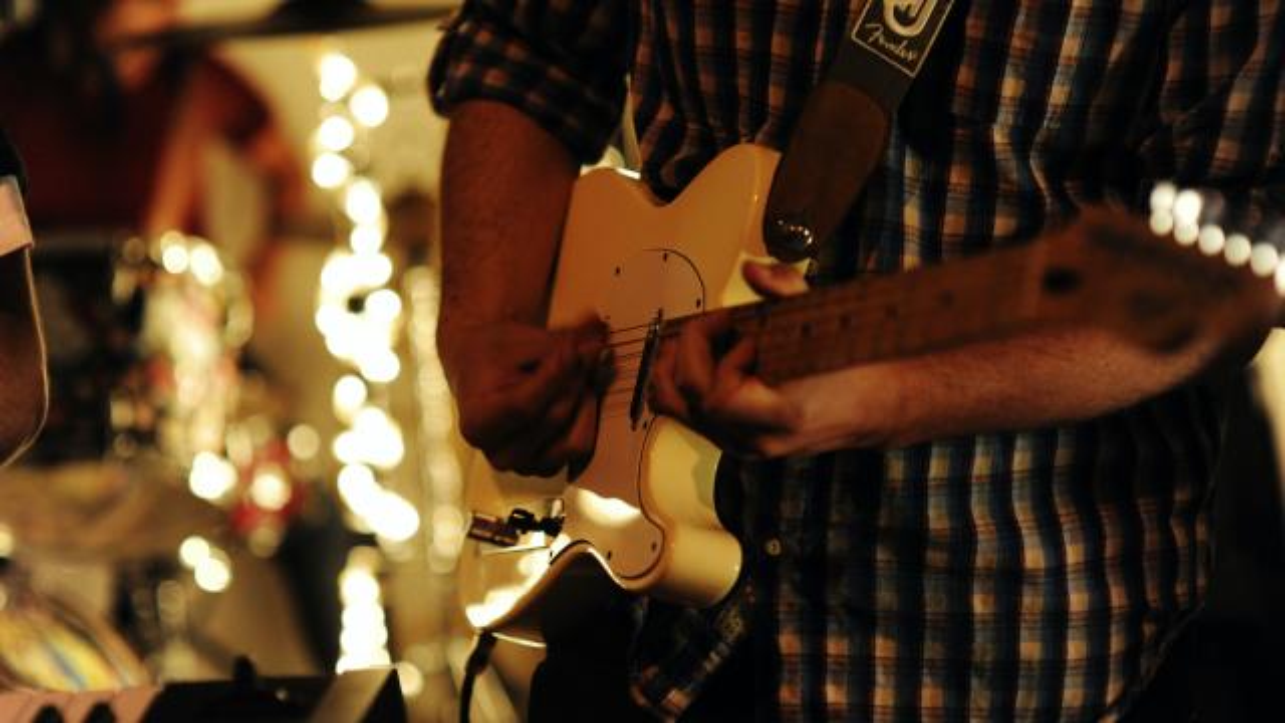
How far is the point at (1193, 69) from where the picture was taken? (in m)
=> About 1.946 m from the camera.
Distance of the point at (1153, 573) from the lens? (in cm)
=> The point at (1153, 573) sits about 200.9 cm away.
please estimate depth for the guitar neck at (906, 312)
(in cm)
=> It's about 175.2 cm away.
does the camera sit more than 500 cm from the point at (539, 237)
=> No
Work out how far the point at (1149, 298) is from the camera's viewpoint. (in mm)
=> Roughly 1641 mm.
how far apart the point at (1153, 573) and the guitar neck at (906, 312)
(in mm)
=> That's roughly 424 mm.
